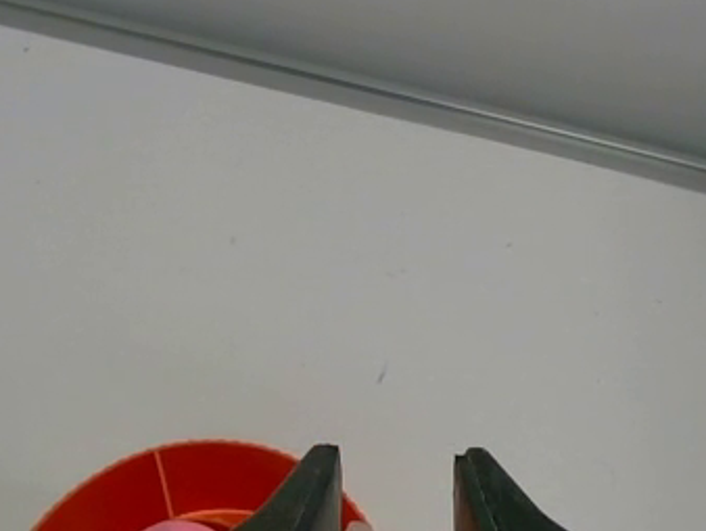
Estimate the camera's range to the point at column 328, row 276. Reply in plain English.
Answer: About 0.515 m.
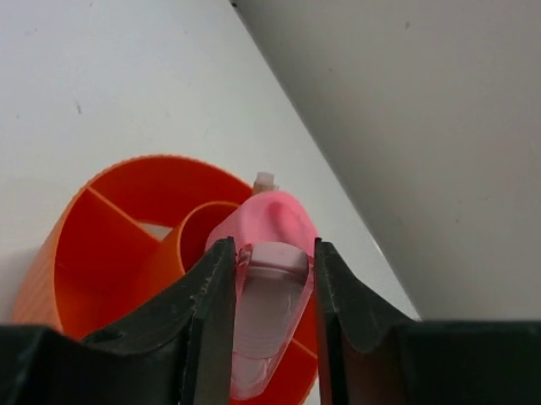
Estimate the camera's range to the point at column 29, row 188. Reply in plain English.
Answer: About 0.293 m.
